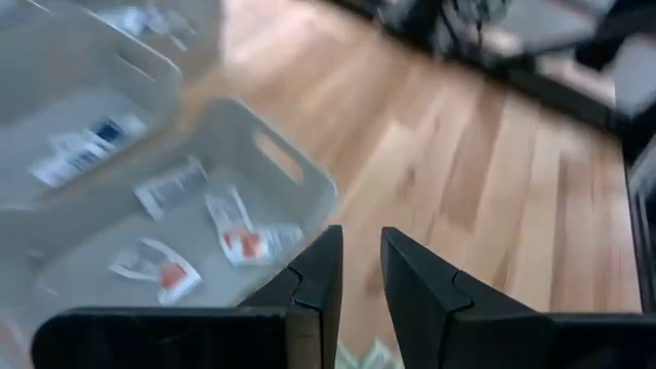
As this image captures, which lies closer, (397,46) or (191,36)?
(191,36)

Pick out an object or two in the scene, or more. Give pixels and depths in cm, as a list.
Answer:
- bin (185,221): 28.1 cm

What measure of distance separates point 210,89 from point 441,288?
14.93 inches

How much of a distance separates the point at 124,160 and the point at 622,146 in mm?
653

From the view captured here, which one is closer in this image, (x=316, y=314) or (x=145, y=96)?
(x=316, y=314)

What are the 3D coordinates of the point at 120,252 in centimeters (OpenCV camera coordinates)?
(-16.2, 5.1, 25.4)

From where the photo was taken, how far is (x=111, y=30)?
0.287 meters

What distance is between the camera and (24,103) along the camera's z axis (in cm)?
29.7

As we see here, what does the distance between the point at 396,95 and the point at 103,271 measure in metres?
0.385

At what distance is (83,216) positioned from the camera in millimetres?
249

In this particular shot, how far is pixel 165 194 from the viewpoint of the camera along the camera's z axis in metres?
0.285

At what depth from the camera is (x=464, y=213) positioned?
1.185 ft

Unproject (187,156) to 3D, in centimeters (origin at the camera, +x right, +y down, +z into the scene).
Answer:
(-12.1, -2.6, 28.0)

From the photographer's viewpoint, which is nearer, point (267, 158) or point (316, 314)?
point (316, 314)

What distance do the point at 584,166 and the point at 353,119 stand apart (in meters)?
0.337

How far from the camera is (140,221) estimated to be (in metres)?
0.273

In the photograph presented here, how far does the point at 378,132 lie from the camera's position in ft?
1.331

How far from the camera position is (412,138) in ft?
1.357
